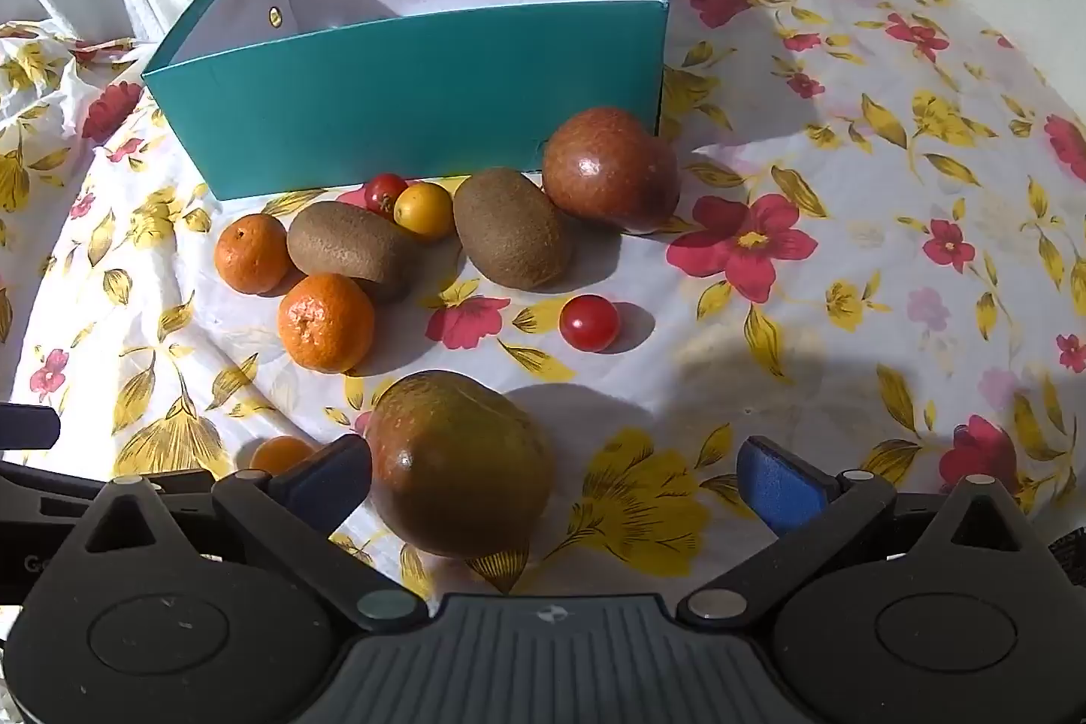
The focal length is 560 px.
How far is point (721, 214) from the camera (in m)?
0.29
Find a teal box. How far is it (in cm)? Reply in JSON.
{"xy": [410, 98], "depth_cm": 26.4}
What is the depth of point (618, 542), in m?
0.21
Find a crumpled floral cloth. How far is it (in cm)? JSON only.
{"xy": [882, 174], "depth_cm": 31.2}
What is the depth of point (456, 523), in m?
0.17
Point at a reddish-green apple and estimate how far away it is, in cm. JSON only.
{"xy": [463, 461], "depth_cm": 17.0}
